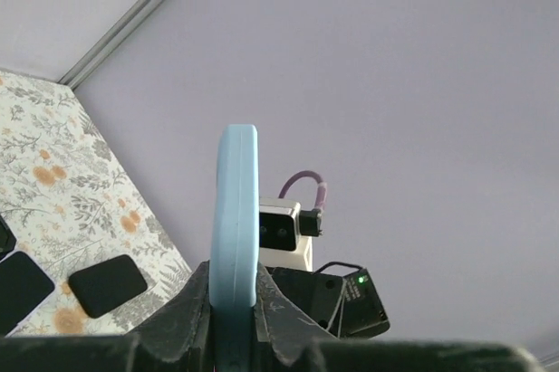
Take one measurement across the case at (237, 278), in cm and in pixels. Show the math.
Real size: about 1.2 cm
Edge pixels: (208, 277), (255, 280)
Apparent size = sqrt((255 - 208)^2 + (280 - 277)^2) = 47 px
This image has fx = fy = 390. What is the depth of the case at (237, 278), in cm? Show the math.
Depth = focal length * real size / apparent size = 390 * 1.2 / 47 = 10.0 cm
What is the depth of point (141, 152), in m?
0.892
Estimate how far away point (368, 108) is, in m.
0.739
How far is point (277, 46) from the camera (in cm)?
76.8
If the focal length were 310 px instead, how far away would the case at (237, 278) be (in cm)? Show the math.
Depth = focal length * real size / apparent size = 310 * 1.2 / 47 = 7.9 cm
